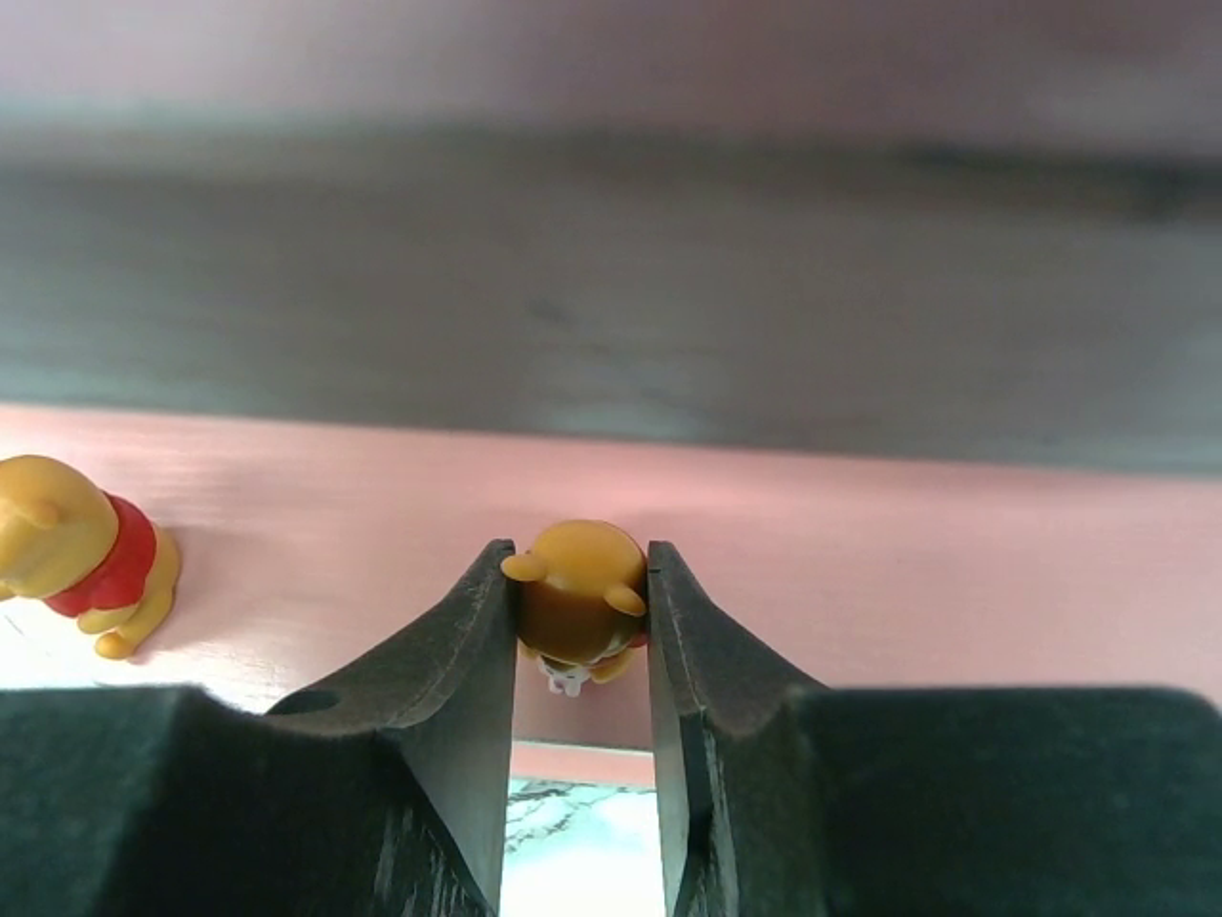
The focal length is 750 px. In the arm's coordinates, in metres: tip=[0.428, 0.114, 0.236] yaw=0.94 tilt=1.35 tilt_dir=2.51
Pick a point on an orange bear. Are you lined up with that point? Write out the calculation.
Orange bear: at (579, 608)
Where the gripper would land if it went straight down: (585, 561)
Error right in the picture ≈ -0.001 m
Error up in the picture ≈ -0.014 m
Picture right, in the arm's axes = (cos(yaw), sin(yaw)) = (cos(0.94), sin(0.94)) = (0.590, 0.808)
Picture up, in the arm's axes = (-sin(yaw), cos(yaw)) = (-0.808, 0.590)
Move = error right * picture right + error up * picture up = -0.001 * (0.590, 0.808) + (-0.014) * (-0.808, 0.590) = (0.011, -0.009) m
Goal = tip + move = (0.428, 0.114) + (0.011, -0.009) = (0.439, 0.105) m
Length of the move = sqrt(0.011^2 + (-0.009)^2) = 0.014 m
Lined up (within 0.02 m)? 0.014 < 0.02, so yes
